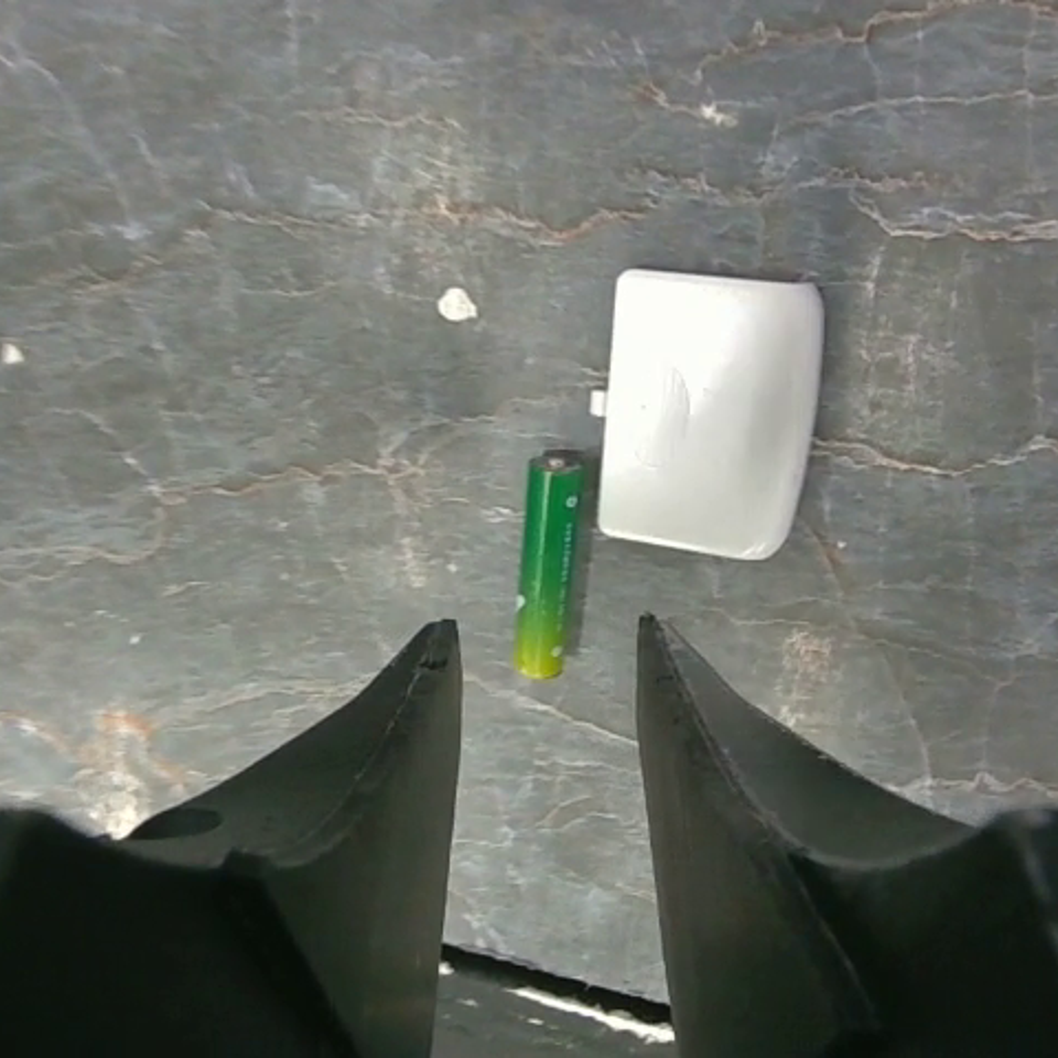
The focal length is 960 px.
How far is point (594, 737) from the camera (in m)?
0.20
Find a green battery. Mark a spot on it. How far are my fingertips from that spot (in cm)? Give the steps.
Where the fingertips would meet: pixel (548, 641), depth ~ 14.9 cm
Green battery: pixel (552, 501), depth ~ 17.9 cm
Ahead = object depth - fingertip depth = 17.9 - 14.9 = 3.0 cm
Right of the fingertips ~ 0.0 cm
Down from the fingertips ~ -2.3 cm
Distance = sqrt(ahead**2 + right**2 + down**2) = sqrt(3.0**2 + 0.0**2 + (-2.3)**2) = 3.8 cm
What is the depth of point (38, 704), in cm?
22.9
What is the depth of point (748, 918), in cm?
6.4
